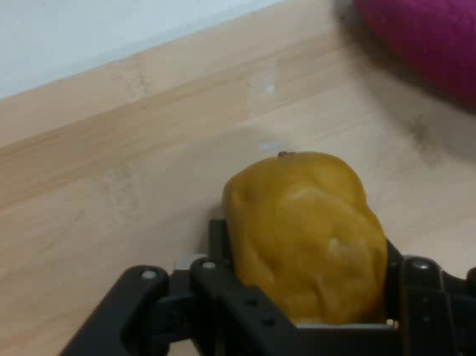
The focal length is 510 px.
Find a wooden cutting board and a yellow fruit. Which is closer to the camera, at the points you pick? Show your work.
Wooden cutting board: pixel (89, 175), depth ≈ 21.5 cm
Yellow fruit: pixel (308, 240), depth ≈ 13.8 cm
Comparison: 13.8 < 21.5
Answer: yellow fruit
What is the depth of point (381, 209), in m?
0.219
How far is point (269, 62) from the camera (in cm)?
22.8
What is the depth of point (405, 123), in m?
0.226
